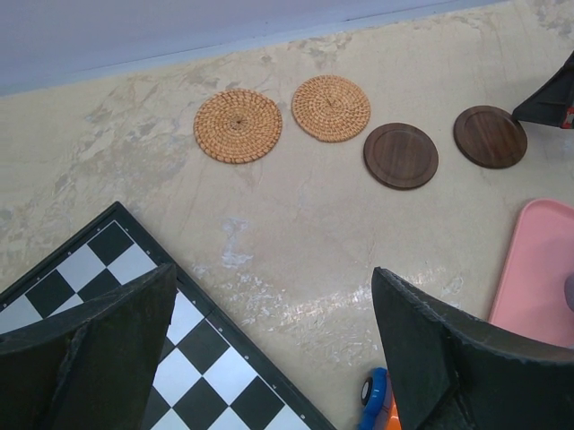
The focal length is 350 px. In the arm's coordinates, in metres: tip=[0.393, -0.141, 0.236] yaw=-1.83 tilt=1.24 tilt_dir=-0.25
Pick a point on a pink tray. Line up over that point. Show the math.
Pink tray: pixel (538, 269)
Going straight down, the gripper lands at: (282, 327)
Offset right in the picture ≈ 0.277 m
Offset up in the picture ≈ 0.060 m
Picture right, in the arm's axes = (cos(yaw), sin(yaw)) = (cos(-1.83), sin(-1.83)) = (-0.256, -0.967)
Picture up, in the arm's axes = (-sin(yaw), cos(yaw)) = (0.967, -0.256)
Move = offset right × picture right + offset up × picture up = 0.277 × (-0.256, -0.967) + 0.060 × (0.967, -0.256) = (-0.013, -0.283) m
Target = tip + move = (0.393, -0.141) + (-0.013, -0.283) = (0.380, -0.424) m
Distance to move = √((-0.013)² + (-0.283)²) = 0.283 m
Lined up before moving (within 0.02 m)? 0.283 ≥ 0.02, so no
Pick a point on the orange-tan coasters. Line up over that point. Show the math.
Orange-tan coasters: pixel (238, 125)
Going straight down, the gripper lands at: (282, 327)
Offset right in the picture ≈ -0.057 m
Offset up in the picture ≈ 0.234 m
Picture right, in the arm's axes = (cos(yaw), sin(yaw)) = (cos(-1.83), sin(-1.83)) = (-0.256, -0.967)
Picture up, in the arm's axes = (-sin(yaw), cos(yaw)) = (0.967, -0.256)
Move = offset right × picture right + offset up × picture up = -0.057 × (-0.256, -0.967) + 0.234 × (0.967, -0.256) = (0.241, -0.005) m
Target = tip + move = (0.393, -0.141) + (0.241, -0.005) = (0.634, -0.146) m
Distance to move = √(0.241² + (-0.005)²) = 0.241 m
Lined up before moving (within 0.02 m)? 0.241 ≥ 0.02, so no
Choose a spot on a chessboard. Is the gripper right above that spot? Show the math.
Chessboard: pixel (117, 260)
Going straight down, the gripper lands at: (282, 327)
Offset right in the picture ≈ -0.166 m
Offset up in the picture ≈ 0.060 m
Picture right, in the arm's axes = (cos(yaw), sin(yaw)) = (cos(-1.83), sin(-1.83)) = (-0.256, -0.967)
Picture up, in the arm's axes = (-sin(yaw), cos(yaw)) = (0.967, -0.256)
Move = offset right × picture right + offset up × picture up = -0.166 × (-0.256, -0.967) + 0.060 × (0.967, -0.256) = (0.101, 0.145) m
Target = tip + move = (0.393, -0.141) + (0.101, 0.145) = (0.494, 0.004) m
Distance to move = √(0.101² + 0.145²) = 0.177 m
Lined up (within 0.02 m)? 0.177 ≥ 0.02, so no
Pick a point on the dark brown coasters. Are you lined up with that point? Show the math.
Dark brown coasters: pixel (401, 155)
Going straight down, the gripper lands at: (282, 327)
Offset right in the picture ≈ 0.140 m
Offset up in the picture ≈ 0.195 m
Picture right, in the arm's axes = (cos(yaw), sin(yaw)) = (cos(-1.83), sin(-1.83)) = (-0.256, -0.967)
Picture up, in the arm's axes = (-sin(yaw), cos(yaw)) = (0.967, -0.256)
Move = offset right × picture right + offset up × picture up = 0.140 × (-0.256, -0.967) + 0.195 × (0.967, -0.256) = (0.153, -0.185) m
Target = tip + move = (0.393, -0.141) + (0.153, -0.185) = (0.546, -0.326) m
Distance to move = √(0.153² + (-0.185)²) = 0.240 m
Lined up (within 0.02 m)? 0.240 ≥ 0.02, so no
